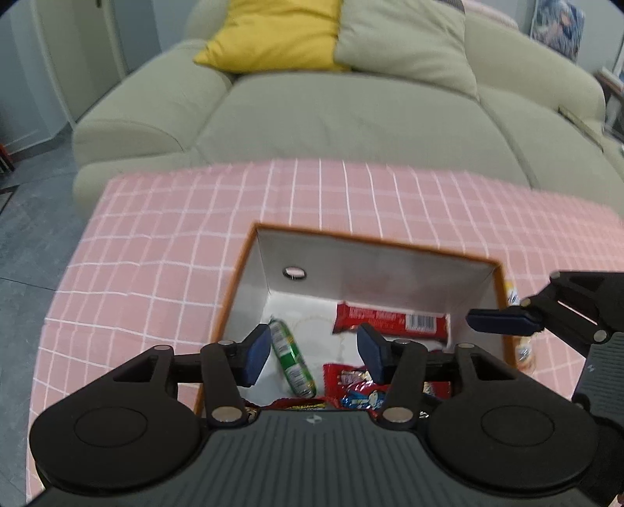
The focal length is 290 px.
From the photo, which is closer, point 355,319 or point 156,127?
point 355,319

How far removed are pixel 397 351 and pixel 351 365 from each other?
162 mm

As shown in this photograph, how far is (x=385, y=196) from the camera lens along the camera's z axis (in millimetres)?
402

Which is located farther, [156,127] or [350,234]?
[156,127]

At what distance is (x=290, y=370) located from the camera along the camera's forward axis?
24.7 centimetres

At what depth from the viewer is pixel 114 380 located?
64mm

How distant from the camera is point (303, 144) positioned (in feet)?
1.568

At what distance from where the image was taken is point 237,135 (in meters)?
0.502

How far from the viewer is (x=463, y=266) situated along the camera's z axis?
0.218 m

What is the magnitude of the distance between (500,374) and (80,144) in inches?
29.37

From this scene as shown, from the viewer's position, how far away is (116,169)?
18.31 inches

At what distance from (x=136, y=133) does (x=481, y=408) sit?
0.625 meters

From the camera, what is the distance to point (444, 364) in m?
0.087

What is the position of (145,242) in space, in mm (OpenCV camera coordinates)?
(-222, -24, 340)

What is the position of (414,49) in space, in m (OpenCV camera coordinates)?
(0.268, -0.560, 0.586)

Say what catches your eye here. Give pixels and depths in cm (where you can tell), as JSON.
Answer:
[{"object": "floor", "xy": [27, 218]}, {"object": "pink checked cloth", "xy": [163, 249], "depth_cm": 33.3}, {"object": "pale green sofa", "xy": [351, 109], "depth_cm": 53.7}]

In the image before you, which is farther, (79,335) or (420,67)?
(420,67)

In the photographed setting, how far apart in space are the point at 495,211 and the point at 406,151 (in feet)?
0.621
